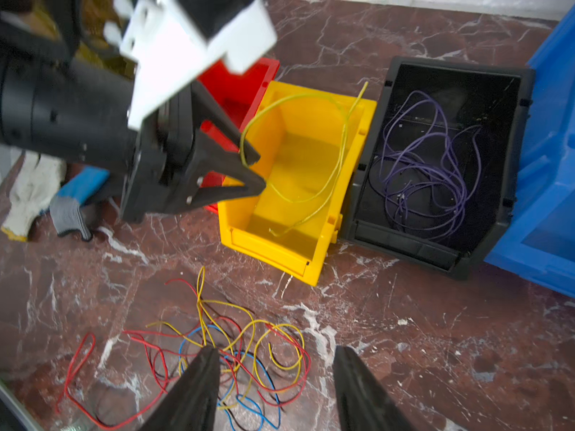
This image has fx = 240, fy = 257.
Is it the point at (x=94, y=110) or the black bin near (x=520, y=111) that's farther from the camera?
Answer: black bin near (x=520, y=111)
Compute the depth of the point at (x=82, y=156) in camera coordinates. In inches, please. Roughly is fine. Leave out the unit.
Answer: 5
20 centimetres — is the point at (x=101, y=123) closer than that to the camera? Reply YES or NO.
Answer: YES
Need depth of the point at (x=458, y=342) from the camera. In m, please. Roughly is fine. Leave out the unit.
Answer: 0.25
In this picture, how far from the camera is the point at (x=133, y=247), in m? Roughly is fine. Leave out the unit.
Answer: 0.34
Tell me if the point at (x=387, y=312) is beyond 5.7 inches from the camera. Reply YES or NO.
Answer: YES
